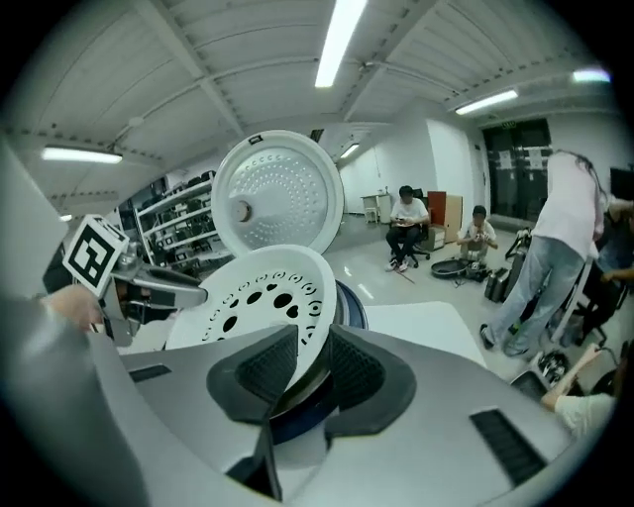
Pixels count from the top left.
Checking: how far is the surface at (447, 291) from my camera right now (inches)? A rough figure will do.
About 50in
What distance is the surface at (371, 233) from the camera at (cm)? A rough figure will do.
About 327cm
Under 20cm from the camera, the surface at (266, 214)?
No
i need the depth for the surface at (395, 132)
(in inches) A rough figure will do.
About 100in
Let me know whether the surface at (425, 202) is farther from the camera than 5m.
No
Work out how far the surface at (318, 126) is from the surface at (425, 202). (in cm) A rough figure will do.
About 242cm
